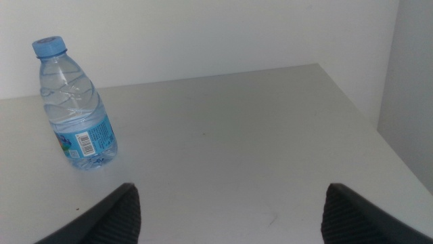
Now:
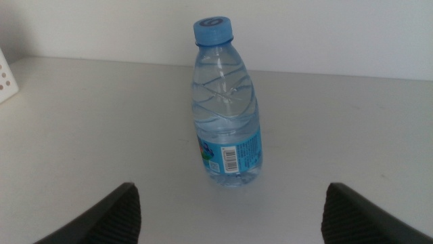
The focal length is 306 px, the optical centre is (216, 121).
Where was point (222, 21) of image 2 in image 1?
[55, 38]
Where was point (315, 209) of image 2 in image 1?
[157, 165]
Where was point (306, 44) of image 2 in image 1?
[144, 58]
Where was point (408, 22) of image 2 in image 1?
[209, 34]
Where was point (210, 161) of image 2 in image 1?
[69, 150]
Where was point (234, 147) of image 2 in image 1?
[86, 132]
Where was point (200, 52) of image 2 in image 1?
[42, 64]
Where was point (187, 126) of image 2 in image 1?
[49, 138]
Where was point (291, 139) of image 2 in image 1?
[140, 127]
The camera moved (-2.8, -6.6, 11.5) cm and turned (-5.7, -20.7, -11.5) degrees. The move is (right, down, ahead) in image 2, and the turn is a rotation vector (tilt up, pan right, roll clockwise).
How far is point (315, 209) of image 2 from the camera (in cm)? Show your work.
In image 1: (157, 165)
Lens distortion: small
Corrected for the turn = (157, 165) rotated by (5.7, 20.7, 11.5) degrees = (264, 133)
Disparity in y = 133 - 209 = -76 px
Pixels from centre = 133 - 121 = 12 px
Depth = (focal length * move down - pixels from centre * move ahead) / disparity = (306 * (-6.6) - 12 * 11.5) / (-76) = (-2019.6 - 138) / (-76) = -2157.6 / (-76) = 28.4 cm
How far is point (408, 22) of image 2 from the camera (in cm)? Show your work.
In image 1: (209, 34)
Lens distortion: small
Corrected for the turn = (209, 34) rotated by (5.7, 20.7, 11.5) degrees = (348, 5)
Disparity in x = 348 - 408 = -60 px
Pixels from centre = 348 - 216 = 132 px
Depth = (focal length * move right - pixels from centre * move ahead) / disparity = (306 * (-2.8) - 132 * 11.5) / (-60) = (-856.8 - 1518) / (-60) = -2374.8 / (-60) = 39.6 cm
